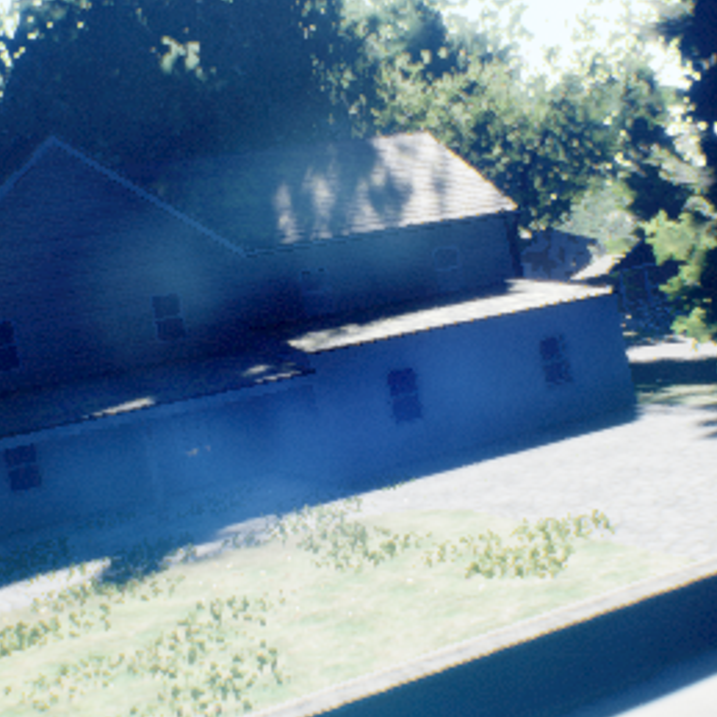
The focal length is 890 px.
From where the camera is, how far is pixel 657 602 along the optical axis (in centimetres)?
883

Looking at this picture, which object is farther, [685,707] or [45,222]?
[45,222]

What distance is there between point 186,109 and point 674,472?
25544mm

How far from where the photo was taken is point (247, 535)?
1858cm

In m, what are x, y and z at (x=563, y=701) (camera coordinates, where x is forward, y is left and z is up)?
(8.35, -1.84, -3.11)

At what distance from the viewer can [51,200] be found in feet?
84.7

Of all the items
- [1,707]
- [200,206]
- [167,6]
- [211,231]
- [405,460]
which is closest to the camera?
[1,707]

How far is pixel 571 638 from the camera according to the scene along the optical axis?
843cm

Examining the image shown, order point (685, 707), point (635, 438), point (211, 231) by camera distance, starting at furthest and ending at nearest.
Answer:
point (211, 231) > point (635, 438) > point (685, 707)

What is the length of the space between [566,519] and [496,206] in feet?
61.2

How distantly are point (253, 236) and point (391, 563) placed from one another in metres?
16.4

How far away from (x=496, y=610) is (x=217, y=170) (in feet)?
79.2

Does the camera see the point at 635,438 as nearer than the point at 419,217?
Yes

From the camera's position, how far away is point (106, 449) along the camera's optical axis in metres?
26.2

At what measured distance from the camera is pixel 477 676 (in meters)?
8.03

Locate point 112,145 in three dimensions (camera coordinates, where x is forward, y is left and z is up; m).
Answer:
(42.39, 12.18, 10.53)

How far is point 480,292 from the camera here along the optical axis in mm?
30078

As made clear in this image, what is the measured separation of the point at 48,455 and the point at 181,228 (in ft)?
26.2

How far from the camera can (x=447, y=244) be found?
102 feet

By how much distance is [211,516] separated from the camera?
851 inches

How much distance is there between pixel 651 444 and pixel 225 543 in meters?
9.79

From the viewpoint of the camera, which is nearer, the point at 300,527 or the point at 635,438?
the point at 300,527

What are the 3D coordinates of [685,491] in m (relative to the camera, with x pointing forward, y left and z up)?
(15.70, -5.55, -2.24)
